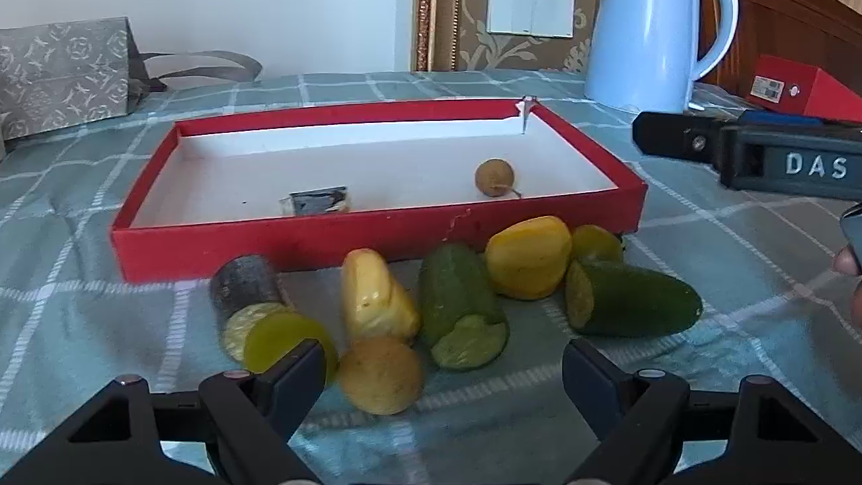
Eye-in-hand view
[request] How wide is the brown round fruit at [382, 374], for grasping purposes, in metres? Just the number.
[reply] 0.029
[request] Which one's further back, the red box at [558, 169] or the blue kettle?
[reply] blue kettle
[request] What's the depth of the brown round fruit at [382, 374] in this frame, in metres? Just the number.
[reply] 0.165
